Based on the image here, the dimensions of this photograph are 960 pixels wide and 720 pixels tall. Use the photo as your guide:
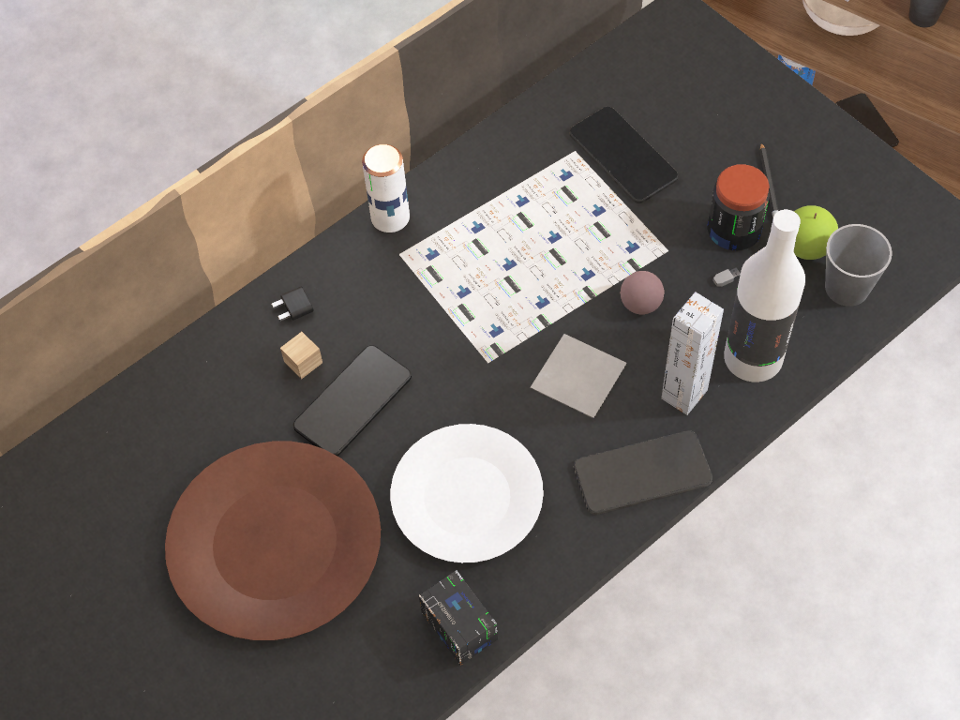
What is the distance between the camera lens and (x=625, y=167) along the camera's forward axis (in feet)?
6.939

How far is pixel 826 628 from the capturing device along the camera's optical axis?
8.706 feet

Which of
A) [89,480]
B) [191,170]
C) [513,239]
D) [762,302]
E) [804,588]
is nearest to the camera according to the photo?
[762,302]

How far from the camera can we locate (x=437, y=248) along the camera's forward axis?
2066 millimetres

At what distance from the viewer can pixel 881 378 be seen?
2899 mm

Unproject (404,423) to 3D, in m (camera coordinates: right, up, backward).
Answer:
(-0.096, -0.080, -1.933)

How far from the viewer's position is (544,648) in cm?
265.2

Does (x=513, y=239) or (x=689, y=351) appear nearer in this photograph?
(x=689, y=351)

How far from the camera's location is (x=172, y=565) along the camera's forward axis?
1827 millimetres

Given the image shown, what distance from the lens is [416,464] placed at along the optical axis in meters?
1.890

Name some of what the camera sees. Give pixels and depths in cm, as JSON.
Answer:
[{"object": "box", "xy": [691, 352], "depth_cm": 180.2}, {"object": "ball", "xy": [642, 292], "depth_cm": 195.9}]

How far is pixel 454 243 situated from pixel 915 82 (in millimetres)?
1353

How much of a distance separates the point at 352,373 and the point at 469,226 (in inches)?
10.92

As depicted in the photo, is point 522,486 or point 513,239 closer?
point 522,486

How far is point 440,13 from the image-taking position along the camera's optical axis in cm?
209.9

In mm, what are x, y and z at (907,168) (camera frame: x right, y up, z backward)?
(590, 265, -2109)

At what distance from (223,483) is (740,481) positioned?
1214 millimetres

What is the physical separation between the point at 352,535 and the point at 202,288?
483 mm
